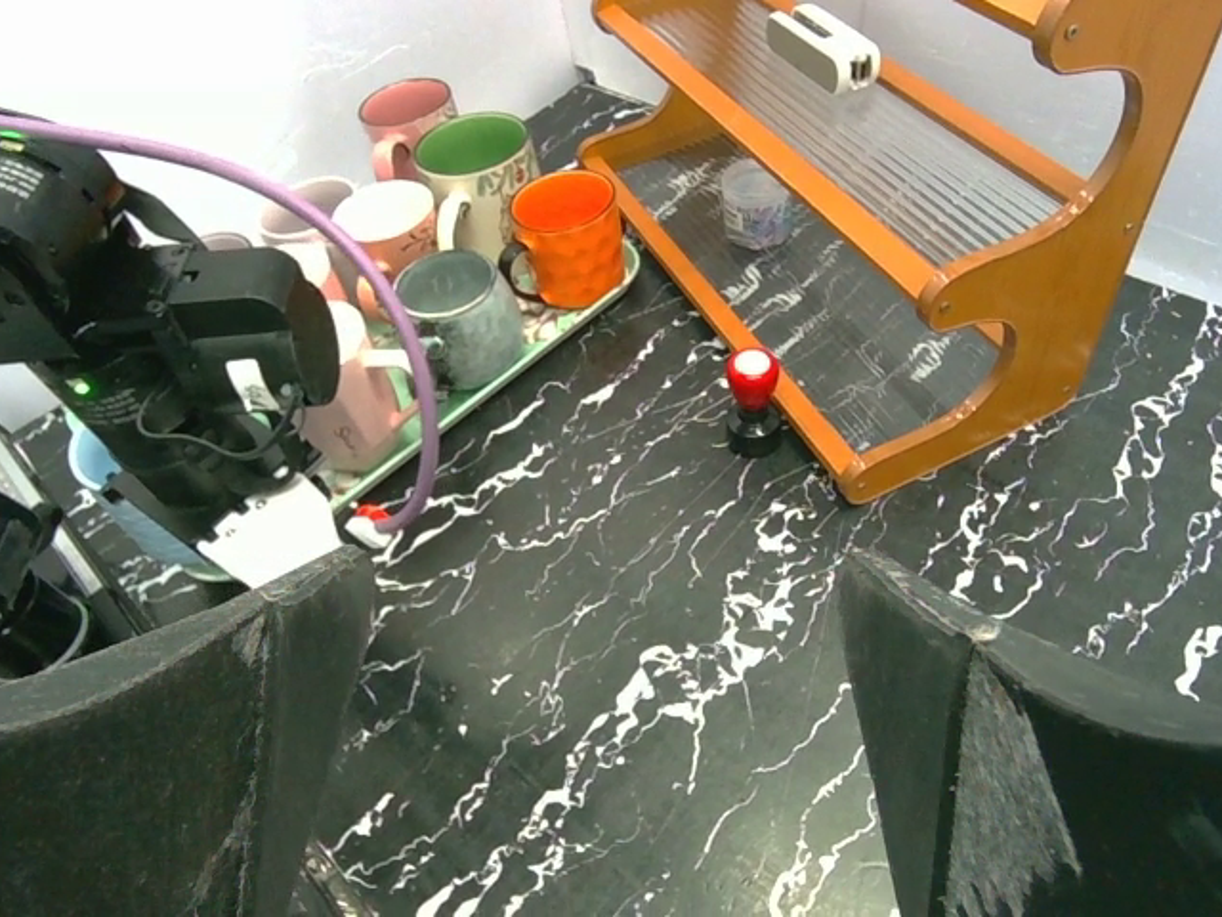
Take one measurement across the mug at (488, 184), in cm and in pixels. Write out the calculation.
Actual span ≈ 8.8 cm
Opposite edges: (436, 200), (536, 170)
Apparent span = √((536 - 436)² + (200 - 170)²) = 104 px
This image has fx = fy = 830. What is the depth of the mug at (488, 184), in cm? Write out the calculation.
Depth = focal length × actual span / apparent span = 830 × 8.8 / 104 = 70.2 cm
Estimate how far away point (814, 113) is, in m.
0.590
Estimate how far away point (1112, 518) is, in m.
0.527
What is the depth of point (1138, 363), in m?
0.605
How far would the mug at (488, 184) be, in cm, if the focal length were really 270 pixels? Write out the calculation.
Depth = focal length × actual span / apparent span = 270 × 8.8 / 104 = 22.8 cm
